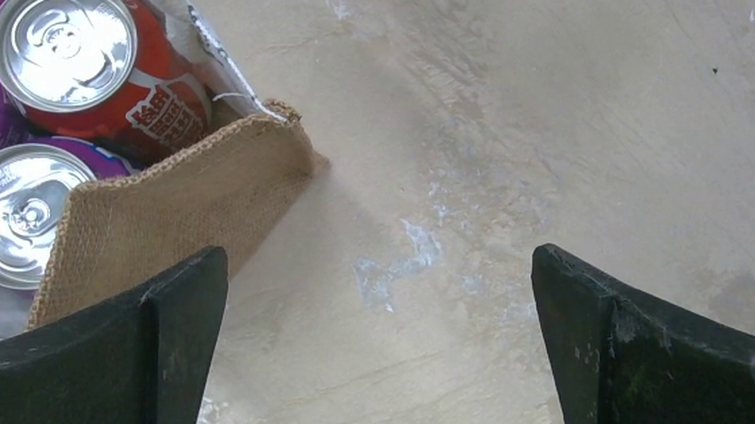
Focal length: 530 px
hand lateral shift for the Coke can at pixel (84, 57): left by 11.2 cm
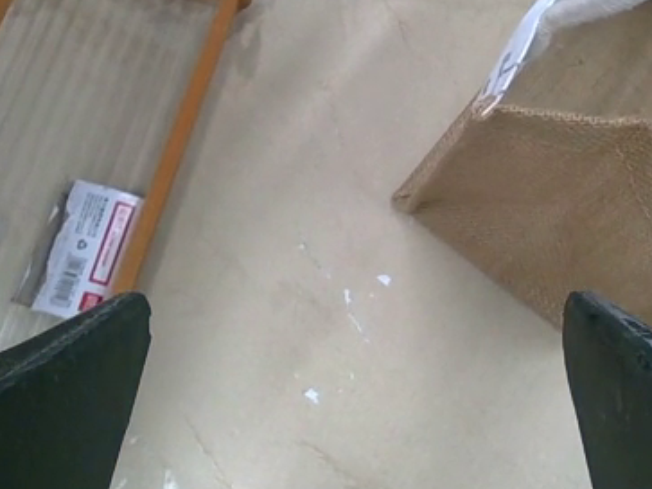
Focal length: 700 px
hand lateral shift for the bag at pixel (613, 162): right by 9.7 cm
